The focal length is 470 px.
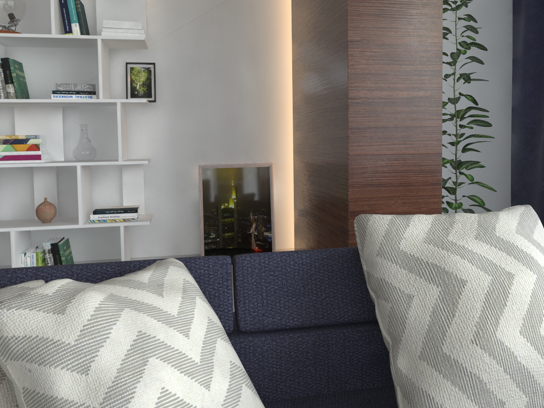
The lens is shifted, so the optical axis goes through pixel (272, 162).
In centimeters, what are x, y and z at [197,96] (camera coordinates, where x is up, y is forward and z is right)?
(43, 308, -49)

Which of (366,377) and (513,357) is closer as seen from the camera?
(513,357)

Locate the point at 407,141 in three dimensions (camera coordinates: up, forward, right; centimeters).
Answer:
(10, 213, 62)

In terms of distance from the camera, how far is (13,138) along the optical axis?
8.68 feet

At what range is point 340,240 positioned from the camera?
220 centimetres

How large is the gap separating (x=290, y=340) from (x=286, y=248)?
2.24 m

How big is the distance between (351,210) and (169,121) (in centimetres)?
149

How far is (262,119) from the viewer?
317cm

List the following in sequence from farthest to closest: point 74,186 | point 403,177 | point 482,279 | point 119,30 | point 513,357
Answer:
point 74,186 > point 119,30 > point 403,177 > point 482,279 > point 513,357

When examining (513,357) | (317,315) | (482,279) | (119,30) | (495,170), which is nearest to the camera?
(513,357)

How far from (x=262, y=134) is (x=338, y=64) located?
110cm

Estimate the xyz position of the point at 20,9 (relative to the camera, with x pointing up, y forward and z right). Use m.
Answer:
(0.86, 2.63, -1.41)

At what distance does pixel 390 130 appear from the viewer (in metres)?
2.11

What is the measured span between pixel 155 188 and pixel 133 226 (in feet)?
0.92

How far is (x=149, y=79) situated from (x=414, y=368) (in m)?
2.55

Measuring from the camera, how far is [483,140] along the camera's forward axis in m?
3.36

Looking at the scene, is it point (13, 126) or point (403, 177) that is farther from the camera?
point (13, 126)

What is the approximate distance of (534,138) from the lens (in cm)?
321

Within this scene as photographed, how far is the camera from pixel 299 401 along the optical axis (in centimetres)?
101

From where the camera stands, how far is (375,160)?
2102mm

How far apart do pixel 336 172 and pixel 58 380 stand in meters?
1.73

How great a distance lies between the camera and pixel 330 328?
1052 mm
